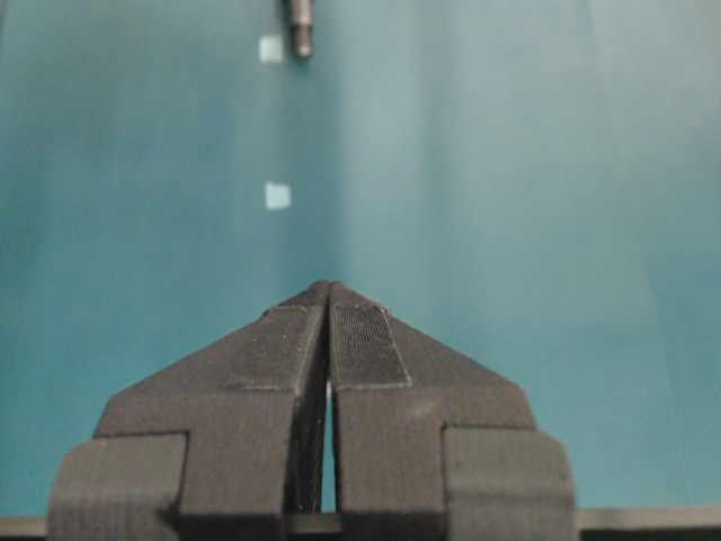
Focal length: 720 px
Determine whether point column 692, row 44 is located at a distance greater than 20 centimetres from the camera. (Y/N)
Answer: Y
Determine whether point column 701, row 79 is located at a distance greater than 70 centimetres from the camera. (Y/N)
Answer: N
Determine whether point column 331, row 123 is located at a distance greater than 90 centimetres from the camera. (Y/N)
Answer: N
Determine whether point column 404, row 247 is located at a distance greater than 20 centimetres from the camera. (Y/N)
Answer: Y
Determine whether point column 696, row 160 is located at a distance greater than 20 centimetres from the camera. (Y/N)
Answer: Y
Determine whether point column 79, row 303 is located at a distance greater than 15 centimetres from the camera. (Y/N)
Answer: Y
